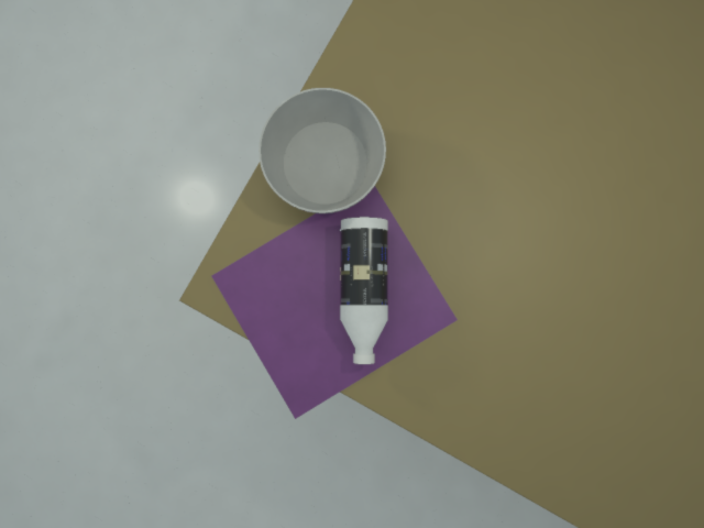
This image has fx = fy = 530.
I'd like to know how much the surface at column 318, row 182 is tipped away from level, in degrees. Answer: 0°
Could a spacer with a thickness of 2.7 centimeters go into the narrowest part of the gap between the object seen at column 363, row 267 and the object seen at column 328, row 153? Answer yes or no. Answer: no
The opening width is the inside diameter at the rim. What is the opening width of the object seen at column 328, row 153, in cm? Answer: 17.5 centimeters
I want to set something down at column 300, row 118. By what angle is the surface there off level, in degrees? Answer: 67°
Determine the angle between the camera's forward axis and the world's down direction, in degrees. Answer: 4°
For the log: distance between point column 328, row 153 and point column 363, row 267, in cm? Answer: 20.1 centimeters
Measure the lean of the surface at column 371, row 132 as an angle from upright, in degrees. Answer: 18°
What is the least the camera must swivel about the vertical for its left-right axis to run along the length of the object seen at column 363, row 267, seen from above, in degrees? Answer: 90°
